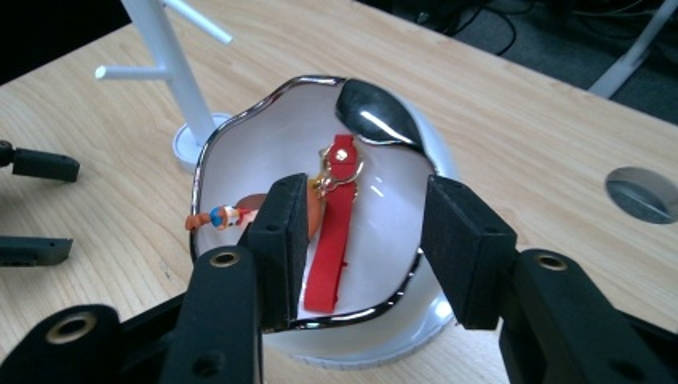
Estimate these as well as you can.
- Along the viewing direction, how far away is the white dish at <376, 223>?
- 0.204 meters
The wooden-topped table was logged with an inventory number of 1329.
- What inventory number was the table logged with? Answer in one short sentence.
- The table's inventory number is 1329.
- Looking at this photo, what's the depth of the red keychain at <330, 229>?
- 0.204 meters
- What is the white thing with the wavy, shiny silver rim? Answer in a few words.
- A white bowl
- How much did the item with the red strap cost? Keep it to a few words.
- Can't tell from the photo
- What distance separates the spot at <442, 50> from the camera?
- 0.356 meters
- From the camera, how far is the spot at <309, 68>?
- 0.355 meters
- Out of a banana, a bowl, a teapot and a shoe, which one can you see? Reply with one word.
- Bowl
